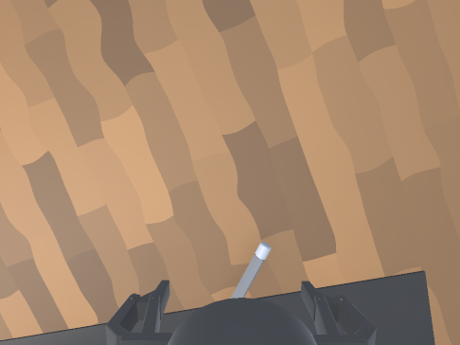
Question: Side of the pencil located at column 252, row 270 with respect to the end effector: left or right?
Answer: right

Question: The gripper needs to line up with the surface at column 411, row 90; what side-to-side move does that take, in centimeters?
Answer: right 13.4 cm

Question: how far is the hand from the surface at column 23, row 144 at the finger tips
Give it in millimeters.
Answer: 223 mm

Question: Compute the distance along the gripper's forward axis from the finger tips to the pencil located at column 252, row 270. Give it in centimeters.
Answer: 0.9 cm

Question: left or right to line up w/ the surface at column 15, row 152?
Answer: left

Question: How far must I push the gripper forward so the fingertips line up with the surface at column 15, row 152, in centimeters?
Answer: 3.4 cm

